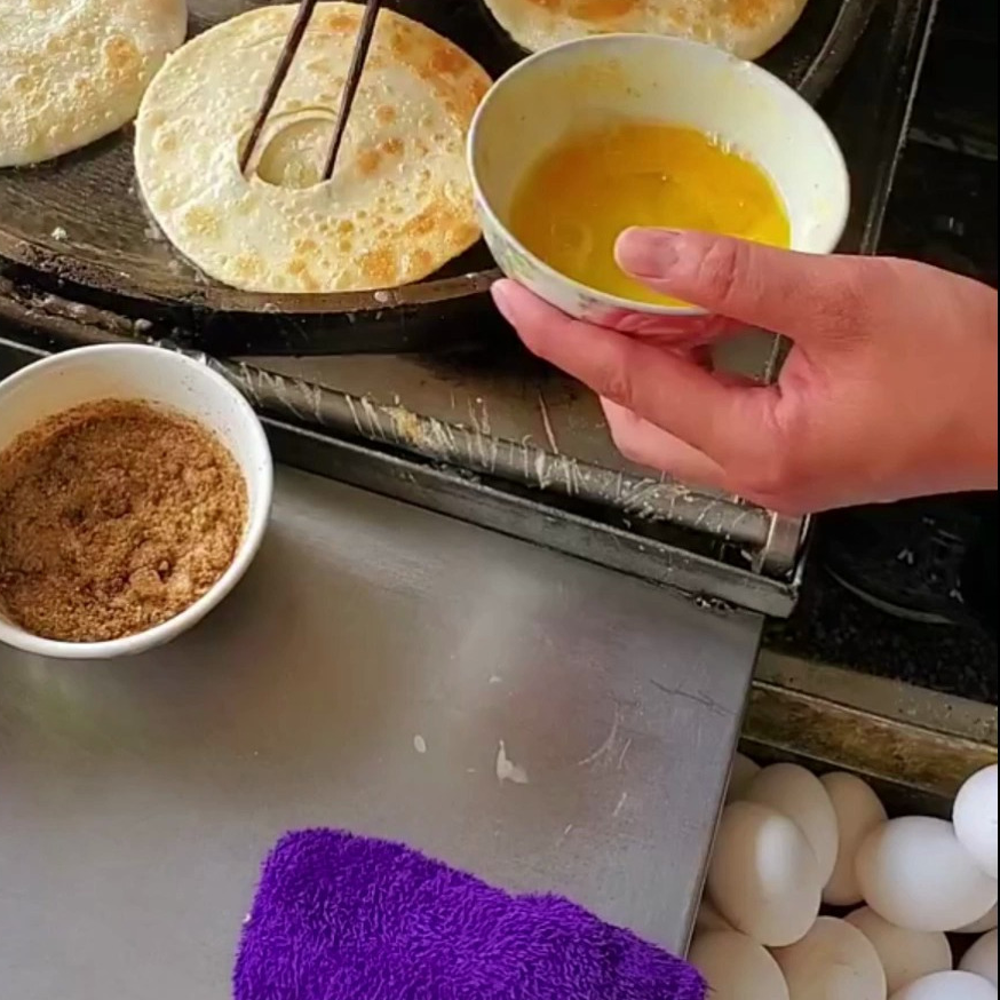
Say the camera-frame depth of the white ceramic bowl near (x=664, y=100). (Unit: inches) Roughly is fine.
Around 30 in
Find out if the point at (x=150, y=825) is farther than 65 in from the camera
No
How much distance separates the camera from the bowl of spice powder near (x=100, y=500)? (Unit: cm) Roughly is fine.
Around 80 cm
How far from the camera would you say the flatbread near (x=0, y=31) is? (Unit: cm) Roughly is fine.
Around 90 cm
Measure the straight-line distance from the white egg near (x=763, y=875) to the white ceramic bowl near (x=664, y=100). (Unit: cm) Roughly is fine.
Around 27 cm
